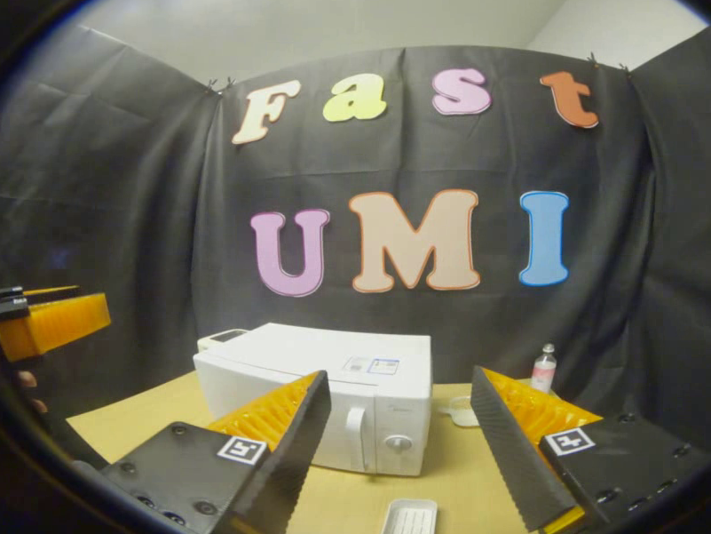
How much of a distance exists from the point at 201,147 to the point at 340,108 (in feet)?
2.093

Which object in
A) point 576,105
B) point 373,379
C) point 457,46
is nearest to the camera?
point 373,379

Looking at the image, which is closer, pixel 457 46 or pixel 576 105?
pixel 576 105

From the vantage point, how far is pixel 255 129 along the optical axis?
0.912 meters

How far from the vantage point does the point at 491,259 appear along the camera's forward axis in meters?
0.765

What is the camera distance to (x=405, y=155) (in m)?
0.794

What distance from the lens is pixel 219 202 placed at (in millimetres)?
949

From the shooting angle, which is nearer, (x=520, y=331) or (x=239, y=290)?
(x=520, y=331)

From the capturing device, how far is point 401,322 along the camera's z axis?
2.741 feet

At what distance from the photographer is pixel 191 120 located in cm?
94.2

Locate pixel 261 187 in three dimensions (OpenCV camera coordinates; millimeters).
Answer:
(-330, -299, 907)

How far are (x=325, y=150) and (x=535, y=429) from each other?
93.4cm

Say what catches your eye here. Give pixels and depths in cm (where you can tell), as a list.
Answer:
- small white tray [408,528]
- round knob [398,443]: 35.9 cm
- white microwave oven [350,399]: 38.2 cm
- shallow white dish [462,410]: 61.4 cm

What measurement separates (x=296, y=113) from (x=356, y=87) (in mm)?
235

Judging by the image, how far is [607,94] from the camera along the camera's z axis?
51.6cm

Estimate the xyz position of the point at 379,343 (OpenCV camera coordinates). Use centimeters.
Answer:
(4.9, 19.1, 60.6)

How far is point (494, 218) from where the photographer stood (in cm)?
74.3

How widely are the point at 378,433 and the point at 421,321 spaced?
0.495 metres
